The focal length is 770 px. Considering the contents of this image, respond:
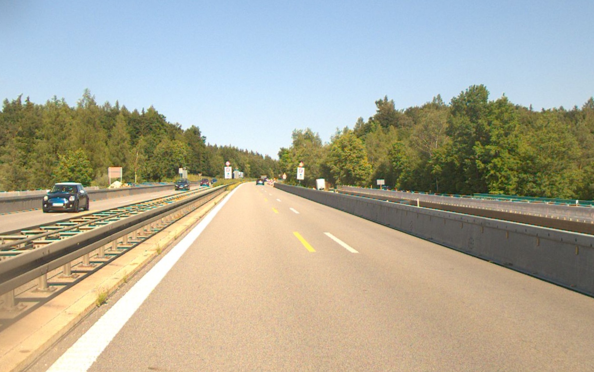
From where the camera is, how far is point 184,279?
36.6 ft

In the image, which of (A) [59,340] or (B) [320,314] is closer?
(A) [59,340]

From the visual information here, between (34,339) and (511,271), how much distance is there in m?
8.64

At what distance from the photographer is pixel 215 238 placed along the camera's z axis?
61.0 feet

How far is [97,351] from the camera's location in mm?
6573

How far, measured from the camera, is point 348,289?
1056cm

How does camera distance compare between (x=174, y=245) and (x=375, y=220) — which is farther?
(x=375, y=220)

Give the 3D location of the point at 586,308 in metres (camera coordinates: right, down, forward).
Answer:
(3.44, 1.40, 9.31)

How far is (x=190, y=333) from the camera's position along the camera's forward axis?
742 cm

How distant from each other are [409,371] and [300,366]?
87cm

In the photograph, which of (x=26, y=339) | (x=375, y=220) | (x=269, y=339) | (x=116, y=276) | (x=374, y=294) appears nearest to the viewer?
(x=26, y=339)

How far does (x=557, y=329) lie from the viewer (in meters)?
8.06

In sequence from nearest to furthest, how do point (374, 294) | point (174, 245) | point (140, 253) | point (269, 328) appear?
point (269, 328) < point (374, 294) < point (140, 253) < point (174, 245)

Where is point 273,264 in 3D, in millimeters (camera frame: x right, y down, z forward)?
(-404, 1300, 13277)

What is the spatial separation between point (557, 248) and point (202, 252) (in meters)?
6.52

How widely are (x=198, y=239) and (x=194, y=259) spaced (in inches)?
182

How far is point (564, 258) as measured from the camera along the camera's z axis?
467 inches

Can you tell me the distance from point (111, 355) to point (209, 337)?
1.05 m

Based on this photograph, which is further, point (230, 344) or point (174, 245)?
point (174, 245)

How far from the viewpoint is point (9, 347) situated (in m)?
6.22

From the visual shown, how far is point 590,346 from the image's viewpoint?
7266 mm

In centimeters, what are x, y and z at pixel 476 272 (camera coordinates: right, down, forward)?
(295, 135, 1272)

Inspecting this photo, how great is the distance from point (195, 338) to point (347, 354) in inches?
57.3
